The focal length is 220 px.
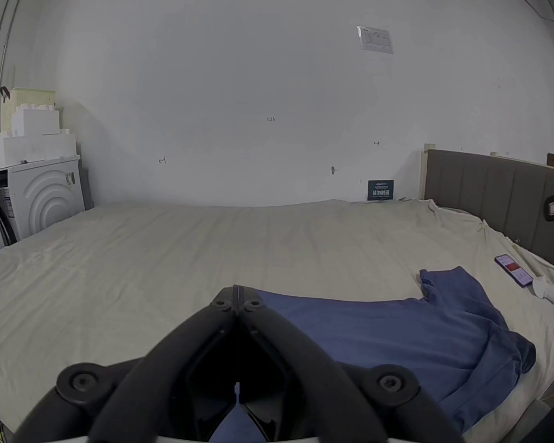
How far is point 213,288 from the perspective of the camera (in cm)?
48.9

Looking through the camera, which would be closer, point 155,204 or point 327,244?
point 327,244

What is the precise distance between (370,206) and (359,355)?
0.895 meters

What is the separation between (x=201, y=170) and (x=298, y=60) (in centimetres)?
82.6

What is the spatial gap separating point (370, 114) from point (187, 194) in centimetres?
115.0

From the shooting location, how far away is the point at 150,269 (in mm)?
534

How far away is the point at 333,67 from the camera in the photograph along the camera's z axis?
3.336 feet

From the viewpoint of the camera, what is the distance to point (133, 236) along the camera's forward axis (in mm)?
714

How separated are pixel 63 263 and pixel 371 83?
1628 millimetres

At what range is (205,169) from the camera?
46.14 inches

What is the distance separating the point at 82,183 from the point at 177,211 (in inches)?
33.35

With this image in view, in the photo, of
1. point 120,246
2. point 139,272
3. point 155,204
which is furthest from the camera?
point 155,204

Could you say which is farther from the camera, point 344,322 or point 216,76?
point 216,76

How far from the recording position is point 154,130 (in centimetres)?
108.2

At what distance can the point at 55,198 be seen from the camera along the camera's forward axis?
82.5 centimetres

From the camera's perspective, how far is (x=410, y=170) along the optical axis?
1.225 m

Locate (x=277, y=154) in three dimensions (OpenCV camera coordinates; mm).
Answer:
(7, -359, 1166)

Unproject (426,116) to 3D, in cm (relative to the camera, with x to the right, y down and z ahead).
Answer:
(97.1, -60.6, 111.9)

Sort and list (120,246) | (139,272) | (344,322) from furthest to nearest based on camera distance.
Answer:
(120,246) > (139,272) > (344,322)

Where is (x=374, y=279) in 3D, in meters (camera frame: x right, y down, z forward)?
(0.246, 0.149, 0.526)

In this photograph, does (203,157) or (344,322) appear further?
(203,157)

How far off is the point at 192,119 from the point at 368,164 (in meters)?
1.027

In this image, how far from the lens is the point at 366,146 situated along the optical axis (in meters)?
1.173
